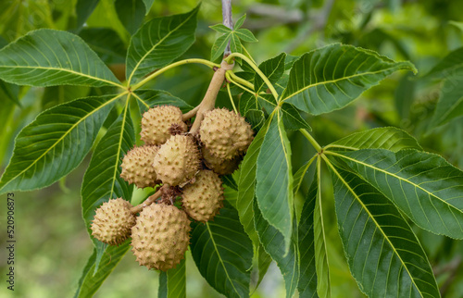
How far apart are the buckeye fruit cluster located at (178, 181) and the green leaf located at (108, 169) in real space, point to point?
The distance of the buckeye fruit cluster located at (178, 181) from the green leaf located at (108, 169) is about 2.4 inches.
Tell me the distance between the camera and the green leaf located at (108, 169).
The distance from the camera to the green leaf located at (108, 169) is 16.5 inches.
what depth is the spiky green seed pod located at (160, 237) at
Measured from the camera, the spiky green seed pod located at (160, 237) is 14.5 inches away.
